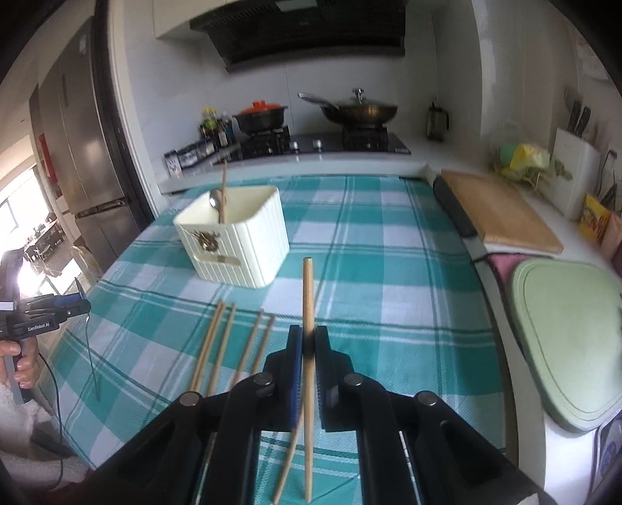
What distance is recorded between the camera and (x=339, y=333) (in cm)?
30.9

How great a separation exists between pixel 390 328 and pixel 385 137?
0.793 meters

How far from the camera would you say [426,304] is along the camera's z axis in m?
0.320

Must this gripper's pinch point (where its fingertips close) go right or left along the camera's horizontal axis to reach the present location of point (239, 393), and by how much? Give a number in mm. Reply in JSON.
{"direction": "left", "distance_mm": 22}

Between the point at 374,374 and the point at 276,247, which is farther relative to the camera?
the point at 276,247

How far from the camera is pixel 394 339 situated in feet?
0.943

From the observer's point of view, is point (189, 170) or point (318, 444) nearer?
point (318, 444)

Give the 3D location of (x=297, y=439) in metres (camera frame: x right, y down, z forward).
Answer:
(-0.010, 0.183, 0.207)

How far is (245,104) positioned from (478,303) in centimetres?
137.0

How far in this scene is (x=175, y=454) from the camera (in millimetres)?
39

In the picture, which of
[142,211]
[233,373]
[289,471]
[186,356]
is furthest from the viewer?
[142,211]

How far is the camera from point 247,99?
1.041m

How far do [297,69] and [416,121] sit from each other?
0.666 m

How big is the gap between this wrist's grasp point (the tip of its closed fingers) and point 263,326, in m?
0.215

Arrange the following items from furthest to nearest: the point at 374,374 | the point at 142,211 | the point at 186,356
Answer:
the point at 142,211, the point at 186,356, the point at 374,374

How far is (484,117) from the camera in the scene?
0.513m

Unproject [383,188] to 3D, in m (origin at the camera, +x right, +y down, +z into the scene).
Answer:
(0.215, -0.222, 0.619)

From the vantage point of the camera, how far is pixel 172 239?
1.845 feet

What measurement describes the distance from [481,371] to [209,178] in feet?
3.082

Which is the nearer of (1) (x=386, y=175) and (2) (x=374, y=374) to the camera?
(2) (x=374, y=374)

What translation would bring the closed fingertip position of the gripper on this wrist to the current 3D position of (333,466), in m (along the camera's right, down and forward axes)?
(0.026, 0.165, 0.051)

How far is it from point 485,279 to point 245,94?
135.7 cm

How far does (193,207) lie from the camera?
0.390 metres

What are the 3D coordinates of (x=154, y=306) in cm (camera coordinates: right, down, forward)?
(-28.7, 7.2, 38.3)

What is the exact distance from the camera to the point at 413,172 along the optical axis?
2.135 ft

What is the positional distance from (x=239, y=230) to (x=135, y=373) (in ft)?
0.923

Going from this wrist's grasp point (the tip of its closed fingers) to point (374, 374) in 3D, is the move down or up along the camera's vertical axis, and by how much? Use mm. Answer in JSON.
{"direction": "down", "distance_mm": 89}
